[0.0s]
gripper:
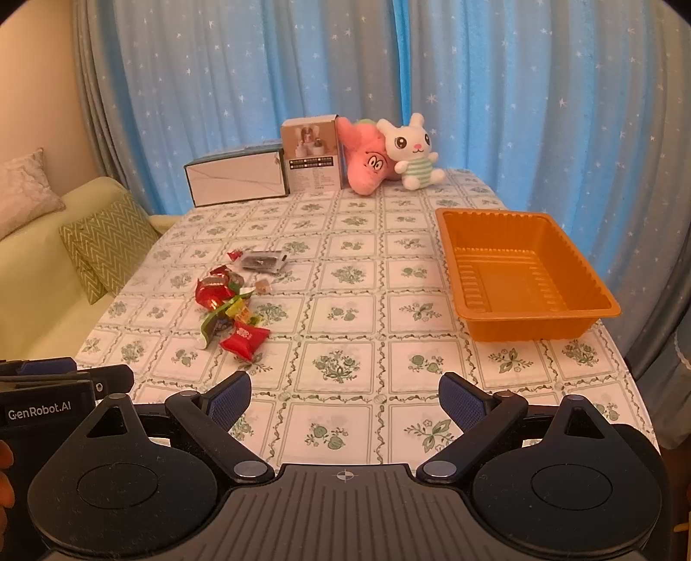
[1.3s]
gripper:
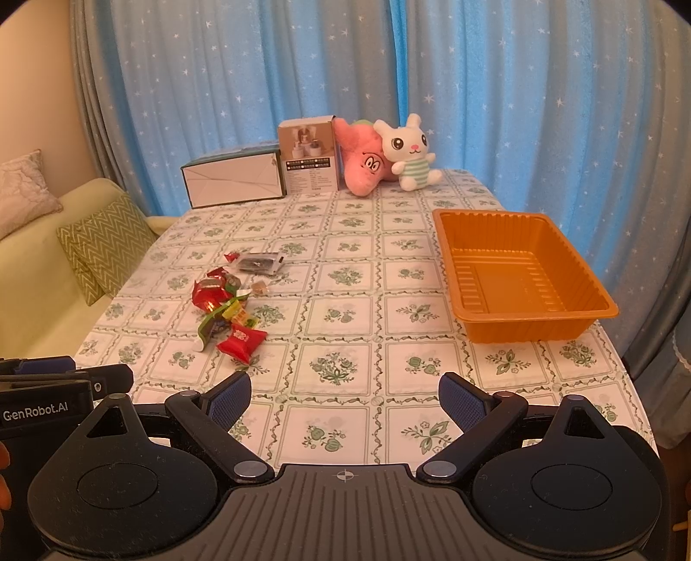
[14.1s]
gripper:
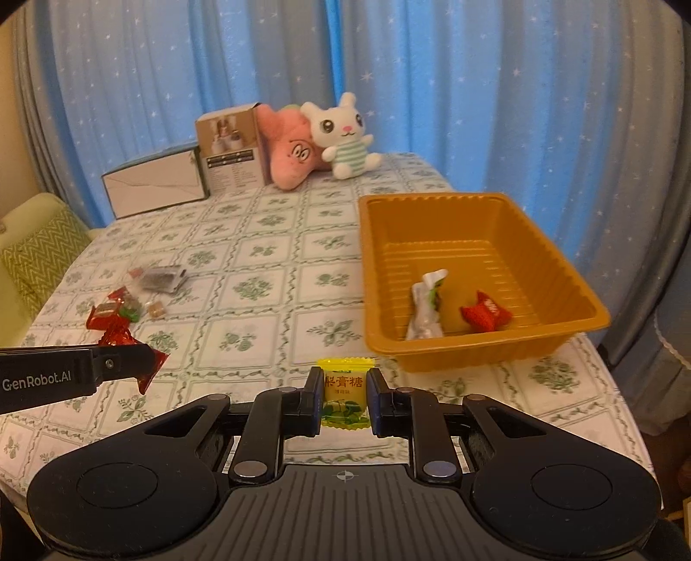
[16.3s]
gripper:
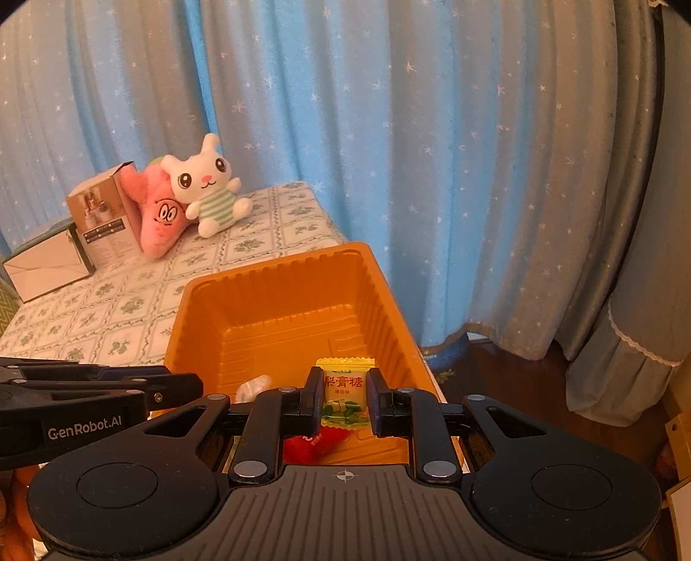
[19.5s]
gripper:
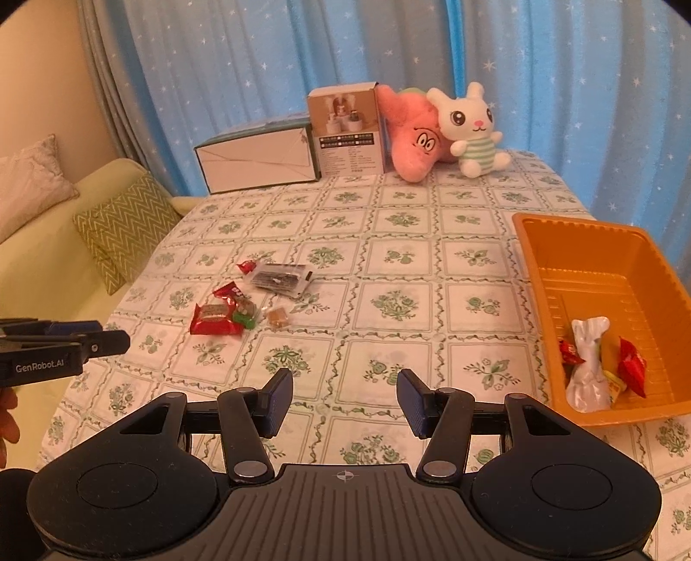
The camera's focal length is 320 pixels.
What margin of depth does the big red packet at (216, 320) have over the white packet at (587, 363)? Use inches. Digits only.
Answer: 4.8
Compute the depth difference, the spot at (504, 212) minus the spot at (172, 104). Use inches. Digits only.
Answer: -22.5
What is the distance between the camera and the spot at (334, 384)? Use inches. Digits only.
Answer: 11.8
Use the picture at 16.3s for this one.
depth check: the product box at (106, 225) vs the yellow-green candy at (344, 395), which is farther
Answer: product box
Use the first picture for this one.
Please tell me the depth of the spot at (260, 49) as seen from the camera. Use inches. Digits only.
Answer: 33.0
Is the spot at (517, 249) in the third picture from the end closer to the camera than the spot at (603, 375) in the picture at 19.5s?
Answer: no
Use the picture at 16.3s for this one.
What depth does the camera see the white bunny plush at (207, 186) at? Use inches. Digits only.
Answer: 20.9
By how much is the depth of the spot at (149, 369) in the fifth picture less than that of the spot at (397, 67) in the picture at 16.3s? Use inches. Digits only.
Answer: 10.2
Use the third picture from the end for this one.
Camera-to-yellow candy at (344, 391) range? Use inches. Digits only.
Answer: 5.2
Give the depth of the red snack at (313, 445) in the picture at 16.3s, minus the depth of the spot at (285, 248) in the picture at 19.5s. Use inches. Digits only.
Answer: -10.0
